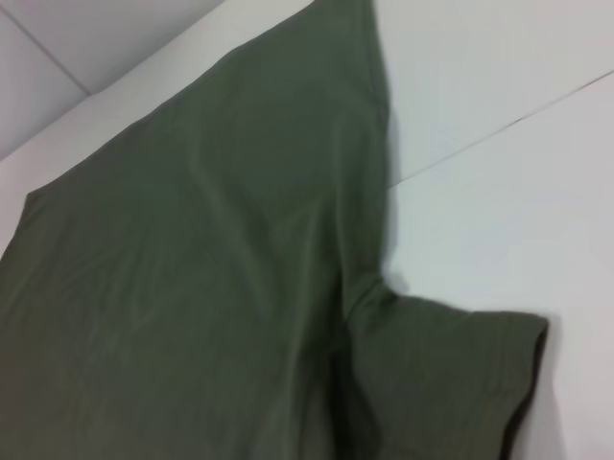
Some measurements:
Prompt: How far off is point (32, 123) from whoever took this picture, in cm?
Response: ~100.6 cm

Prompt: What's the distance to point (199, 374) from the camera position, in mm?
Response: ~353 mm

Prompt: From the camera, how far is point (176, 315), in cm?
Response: ~40.9 cm

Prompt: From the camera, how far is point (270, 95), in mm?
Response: ~553 mm

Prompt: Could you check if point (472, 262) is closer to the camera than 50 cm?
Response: yes

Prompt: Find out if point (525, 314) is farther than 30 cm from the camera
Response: no

